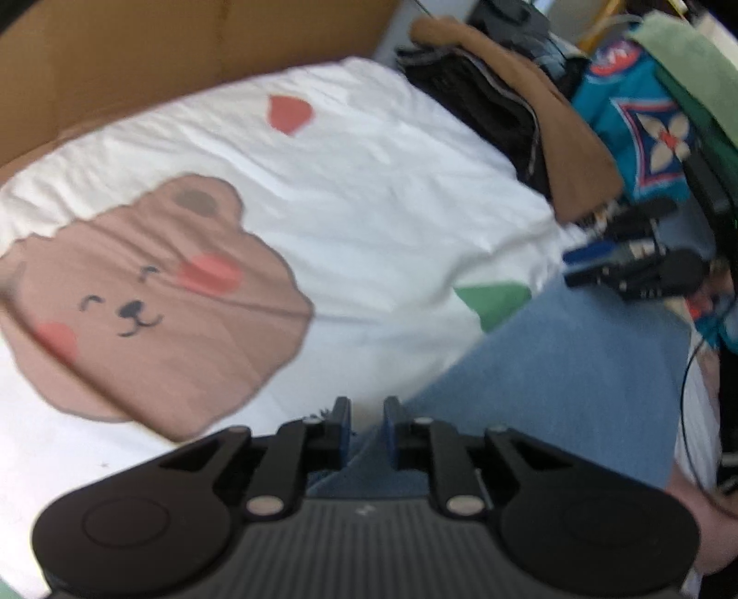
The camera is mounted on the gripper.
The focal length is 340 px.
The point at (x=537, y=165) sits 29.6 centimetres from the camera.
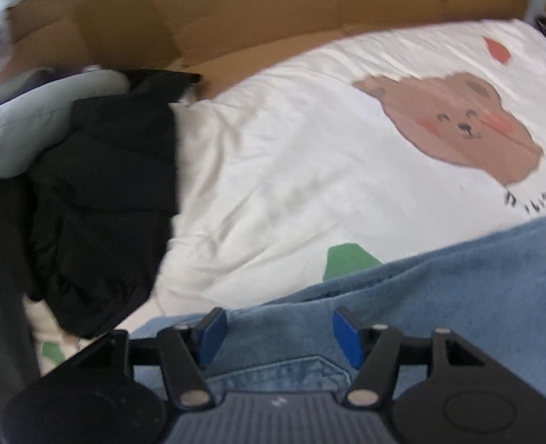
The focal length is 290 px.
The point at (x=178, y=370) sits 6.3 centimetres from the camera.
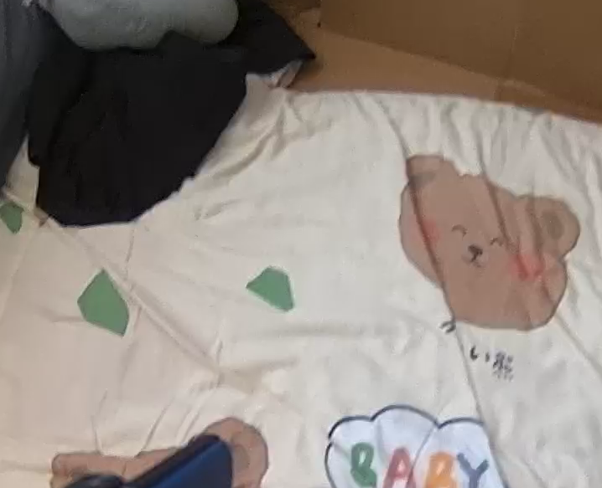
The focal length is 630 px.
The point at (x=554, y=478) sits 44.8 centimetres from the camera.
